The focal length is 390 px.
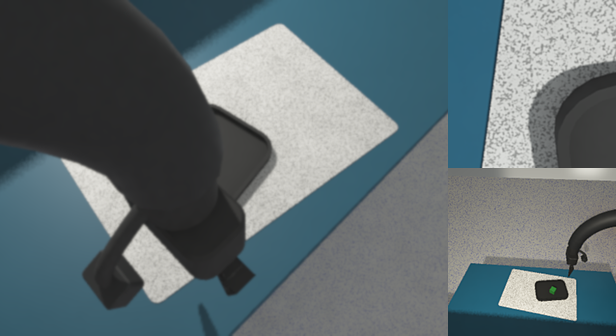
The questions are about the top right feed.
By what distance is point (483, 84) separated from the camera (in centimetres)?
19.4

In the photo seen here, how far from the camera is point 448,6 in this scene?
0.573 ft

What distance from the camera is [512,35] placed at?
182 mm

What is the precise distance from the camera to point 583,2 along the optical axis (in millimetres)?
177

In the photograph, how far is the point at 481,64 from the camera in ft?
0.62

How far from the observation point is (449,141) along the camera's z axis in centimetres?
20.8
